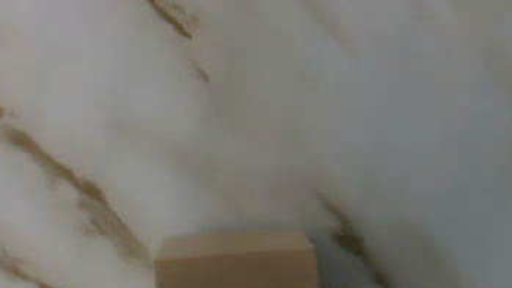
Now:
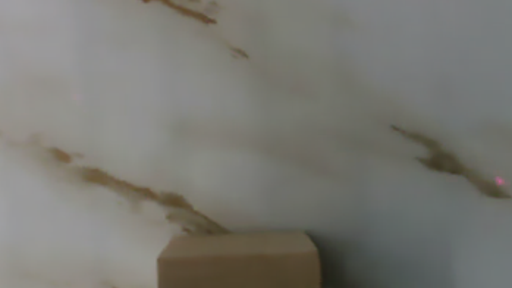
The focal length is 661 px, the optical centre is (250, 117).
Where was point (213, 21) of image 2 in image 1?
[188, 35]
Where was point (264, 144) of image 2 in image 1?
[195, 168]
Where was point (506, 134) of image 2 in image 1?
[411, 235]
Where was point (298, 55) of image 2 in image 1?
[256, 96]
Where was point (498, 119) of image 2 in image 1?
[409, 220]
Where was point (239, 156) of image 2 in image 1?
[168, 170]
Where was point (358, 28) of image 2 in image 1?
[319, 93]
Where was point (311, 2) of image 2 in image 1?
[286, 52]
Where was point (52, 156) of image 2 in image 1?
out of view
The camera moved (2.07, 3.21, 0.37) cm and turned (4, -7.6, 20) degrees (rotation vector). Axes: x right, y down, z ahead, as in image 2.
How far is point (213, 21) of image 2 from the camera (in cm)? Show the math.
Match in image 1: (188, 35)
Lens distortion: small
With the camera's turn undone = (188, 35) rotated by (-4, 7.6, -20) degrees = (258, 92)
Parallax in y = 92 − 21 = 71 px
Pixels from centre = 92 − 117 = -25 px
Depth = (focal length × move down − pixels from centre × move ahead) ÷ parallax = (661 × 3.21 − (-25) × 0.37) ÷ 71 = (2121.81 − (-9.25)) ÷ 71 = 2131.06 ÷ 71 = 30.0 cm
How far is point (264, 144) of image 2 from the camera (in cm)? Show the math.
Match in image 1: (195, 168)
Lens distortion: small
With the camera's turn undone = (195, 168) rotated by (-4, 7.6, -20) degrees = (310, 215)
Parallax in y = 215 − 144 = 71 px
Pixels from centre = 215 − 117 = 98 px
Depth = (focal length × move down − pixels from centre × move ahead) ÷ parallax = (661 × 3.21 − 98 × 0.37) ÷ 71 = (2121.81 − 36.26) ÷ 71 = 2085.55 ÷ 71 = 29.4 cm
